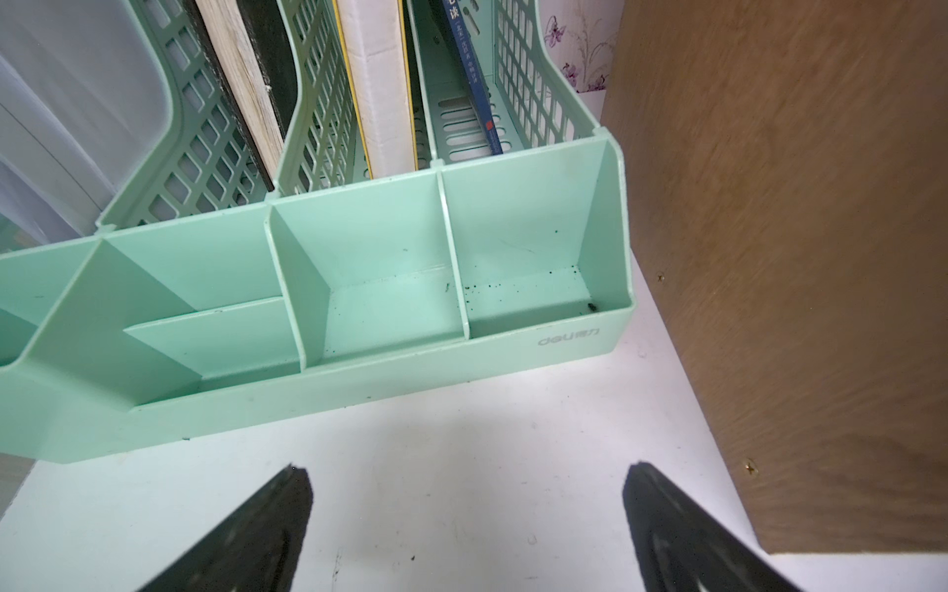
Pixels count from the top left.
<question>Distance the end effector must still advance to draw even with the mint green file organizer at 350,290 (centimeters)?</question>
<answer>11.7 centimeters</answer>
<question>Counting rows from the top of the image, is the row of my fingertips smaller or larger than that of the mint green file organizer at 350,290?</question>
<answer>larger</answer>
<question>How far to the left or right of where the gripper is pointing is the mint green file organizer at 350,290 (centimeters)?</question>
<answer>7.1 centimeters to the left</answer>
